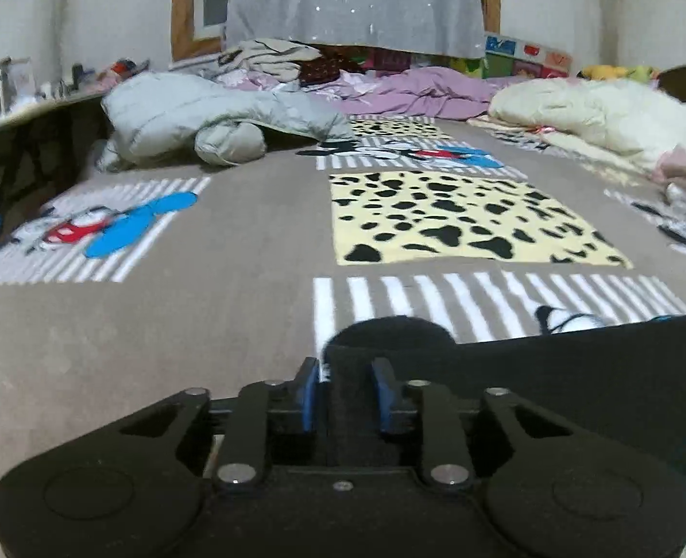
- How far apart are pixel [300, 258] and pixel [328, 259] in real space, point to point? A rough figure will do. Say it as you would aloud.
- Two centimetres
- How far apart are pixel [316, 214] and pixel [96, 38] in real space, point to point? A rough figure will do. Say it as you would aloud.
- One hundred eighty-eight centimetres
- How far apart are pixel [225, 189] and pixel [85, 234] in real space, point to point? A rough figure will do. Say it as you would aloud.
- Twenty centimetres
